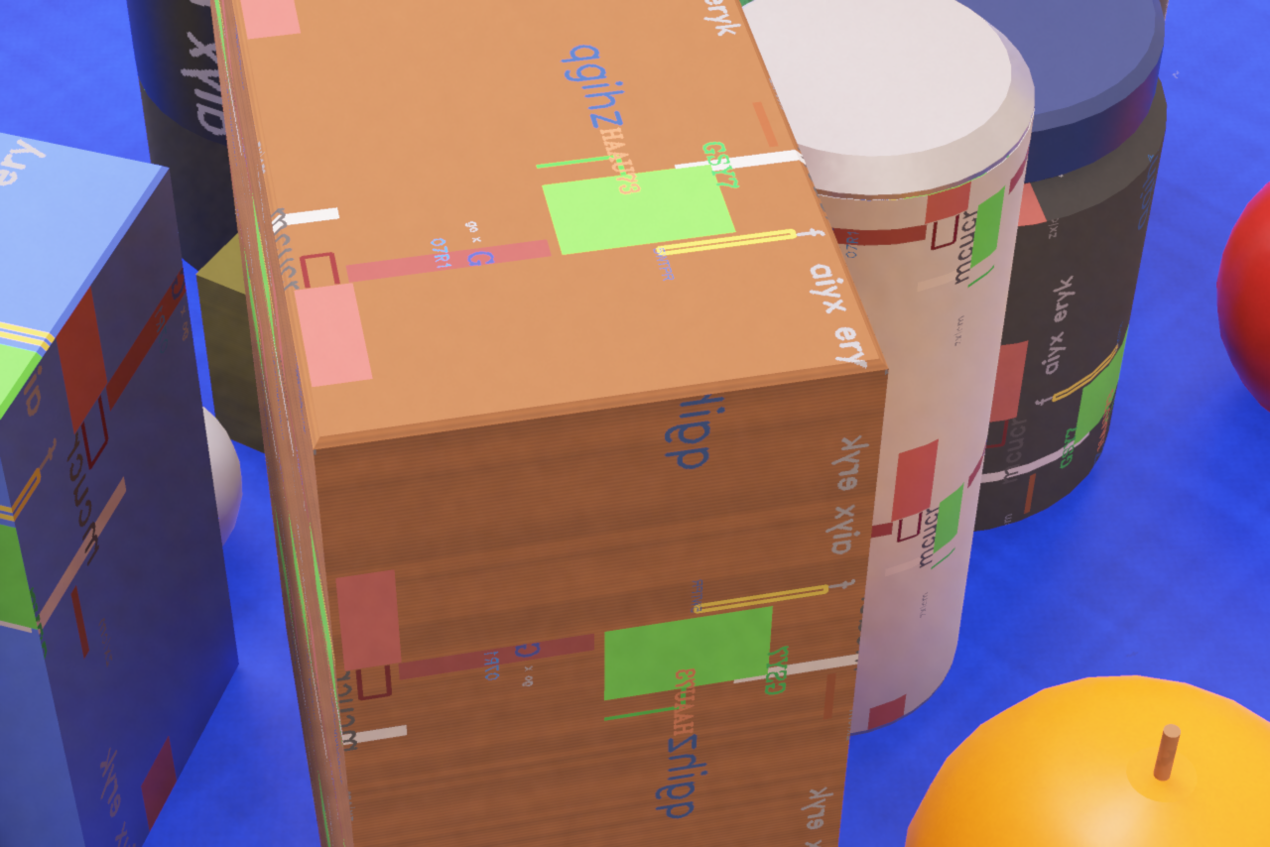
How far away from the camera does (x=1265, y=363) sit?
52.1 centimetres

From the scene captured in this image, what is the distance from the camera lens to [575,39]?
30.0 centimetres

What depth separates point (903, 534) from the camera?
17.69 inches

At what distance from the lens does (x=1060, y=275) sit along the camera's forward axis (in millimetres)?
475

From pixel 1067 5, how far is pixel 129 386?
178 mm

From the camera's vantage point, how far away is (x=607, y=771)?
29.8 cm

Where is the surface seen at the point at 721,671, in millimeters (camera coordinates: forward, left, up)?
(290, -9, -27)

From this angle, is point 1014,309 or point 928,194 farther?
point 1014,309

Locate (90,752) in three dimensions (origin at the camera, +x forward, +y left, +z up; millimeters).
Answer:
(436, 88, -53)

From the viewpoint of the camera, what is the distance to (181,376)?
440 mm

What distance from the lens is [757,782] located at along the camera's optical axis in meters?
0.305

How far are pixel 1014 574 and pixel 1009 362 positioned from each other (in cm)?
5.1

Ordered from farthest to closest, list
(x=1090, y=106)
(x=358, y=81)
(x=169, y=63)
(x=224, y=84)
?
1. (x=169, y=63)
2. (x=1090, y=106)
3. (x=224, y=84)
4. (x=358, y=81)

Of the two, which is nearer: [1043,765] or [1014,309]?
[1043,765]

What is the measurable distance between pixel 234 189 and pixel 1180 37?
0.976ft

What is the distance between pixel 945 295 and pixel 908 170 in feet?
0.085

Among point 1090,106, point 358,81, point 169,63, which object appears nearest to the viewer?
point 358,81

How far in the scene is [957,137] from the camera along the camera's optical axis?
15.69 inches

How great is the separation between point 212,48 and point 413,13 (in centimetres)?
23.4

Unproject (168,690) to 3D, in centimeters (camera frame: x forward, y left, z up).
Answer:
(46.5, 8.0, -4.6)

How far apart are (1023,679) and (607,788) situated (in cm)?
21.2

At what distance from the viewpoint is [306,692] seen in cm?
41.8

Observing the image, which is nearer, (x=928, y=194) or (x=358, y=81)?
(x=358, y=81)
